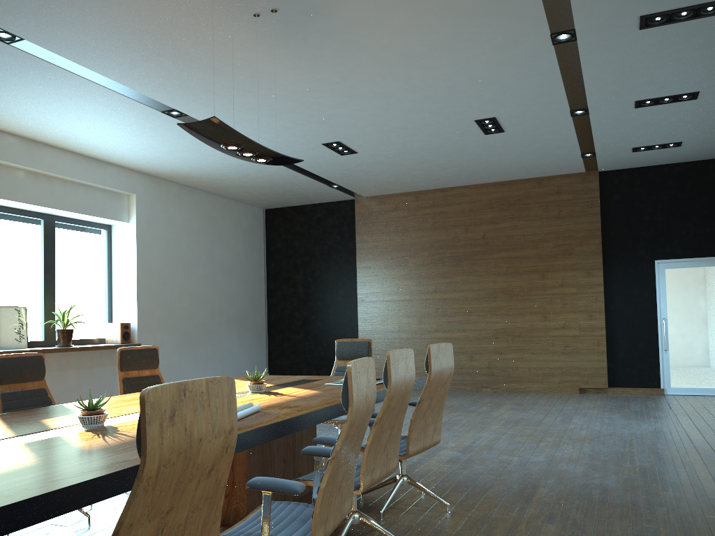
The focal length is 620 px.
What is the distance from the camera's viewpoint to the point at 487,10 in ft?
16.0

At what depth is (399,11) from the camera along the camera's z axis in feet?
16.0

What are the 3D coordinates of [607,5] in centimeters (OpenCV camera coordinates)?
(196, -229, 485)

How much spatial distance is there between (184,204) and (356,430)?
880cm

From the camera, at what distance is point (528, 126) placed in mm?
7863

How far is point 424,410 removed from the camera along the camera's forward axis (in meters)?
4.11

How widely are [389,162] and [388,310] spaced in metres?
3.20

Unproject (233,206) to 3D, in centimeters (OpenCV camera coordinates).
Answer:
(-239, -173, 1195)

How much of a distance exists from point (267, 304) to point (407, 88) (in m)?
7.21

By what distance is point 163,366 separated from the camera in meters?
9.94

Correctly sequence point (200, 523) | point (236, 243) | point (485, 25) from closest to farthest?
point (200, 523)
point (485, 25)
point (236, 243)

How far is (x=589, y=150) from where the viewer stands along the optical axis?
9.08m

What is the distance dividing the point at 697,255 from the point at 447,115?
517 cm

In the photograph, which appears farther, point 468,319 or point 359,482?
point 468,319

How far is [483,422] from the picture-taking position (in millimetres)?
7676

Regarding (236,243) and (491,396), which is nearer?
(491,396)

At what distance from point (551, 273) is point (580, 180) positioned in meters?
1.63

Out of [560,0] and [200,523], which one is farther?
[560,0]

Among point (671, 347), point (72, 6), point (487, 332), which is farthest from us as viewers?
point (487, 332)

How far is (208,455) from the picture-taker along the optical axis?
5.99 ft

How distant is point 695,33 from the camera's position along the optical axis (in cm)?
537

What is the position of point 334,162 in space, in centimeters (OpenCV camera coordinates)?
(-35, -203, 939)

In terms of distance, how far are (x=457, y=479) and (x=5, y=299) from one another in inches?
250
